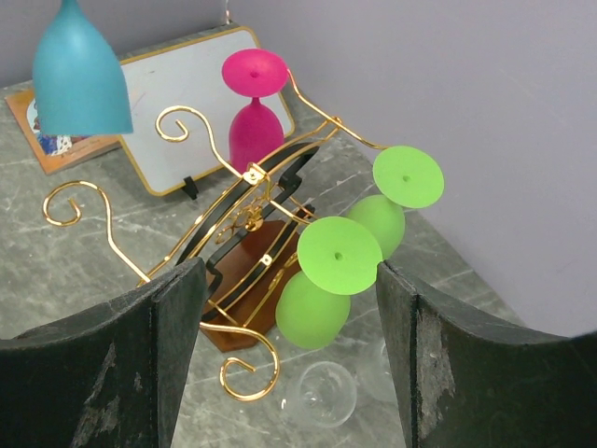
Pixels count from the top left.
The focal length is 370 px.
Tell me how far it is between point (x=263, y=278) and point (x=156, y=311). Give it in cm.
Approx. 46.8 cm.
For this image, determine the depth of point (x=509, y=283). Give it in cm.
Approx. 61.2 cm.
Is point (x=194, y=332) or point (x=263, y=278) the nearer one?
Point (x=194, y=332).
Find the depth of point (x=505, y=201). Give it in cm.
Approx. 54.6 cm.
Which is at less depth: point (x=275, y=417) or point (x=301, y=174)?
Point (x=275, y=417).
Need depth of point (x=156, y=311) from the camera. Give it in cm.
Approx. 10.1 cm.
